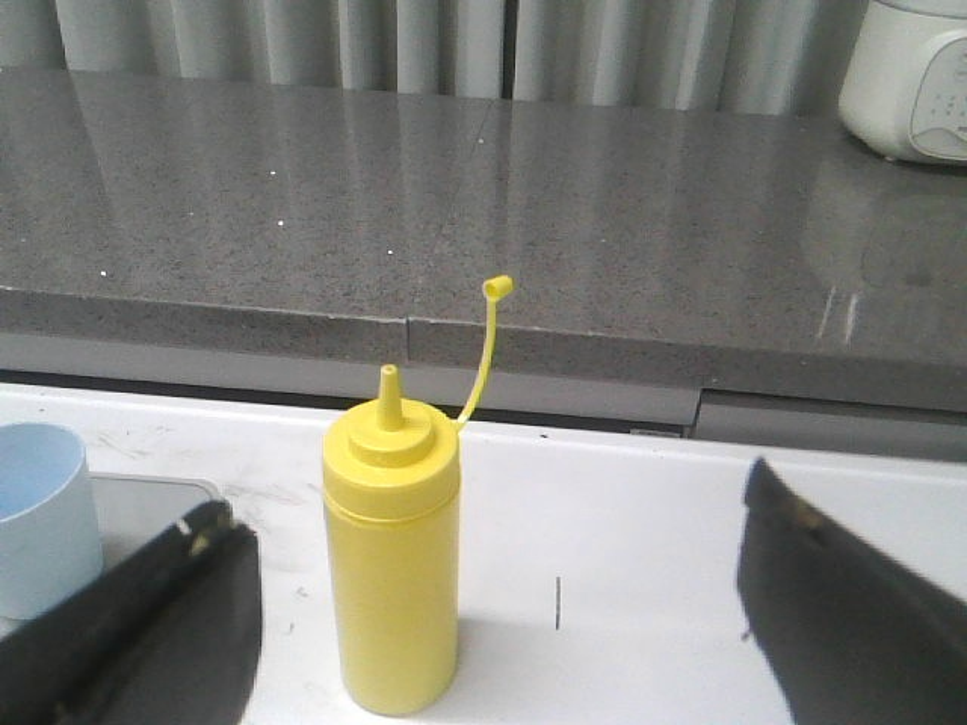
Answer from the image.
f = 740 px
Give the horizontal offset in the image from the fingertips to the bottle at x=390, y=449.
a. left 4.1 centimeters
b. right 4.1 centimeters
a

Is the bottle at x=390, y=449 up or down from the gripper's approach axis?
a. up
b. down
b

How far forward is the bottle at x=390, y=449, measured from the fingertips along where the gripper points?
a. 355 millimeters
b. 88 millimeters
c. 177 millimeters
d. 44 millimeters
c

